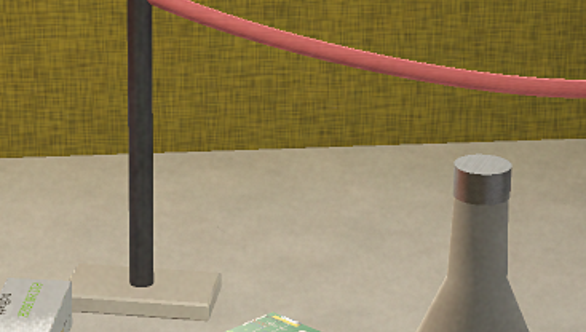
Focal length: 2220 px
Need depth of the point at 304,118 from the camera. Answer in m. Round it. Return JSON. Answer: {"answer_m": 2.0}
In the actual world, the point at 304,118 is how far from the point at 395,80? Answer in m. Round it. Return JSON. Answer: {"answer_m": 0.1}
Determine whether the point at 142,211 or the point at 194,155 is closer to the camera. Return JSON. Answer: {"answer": "point at 142,211"}
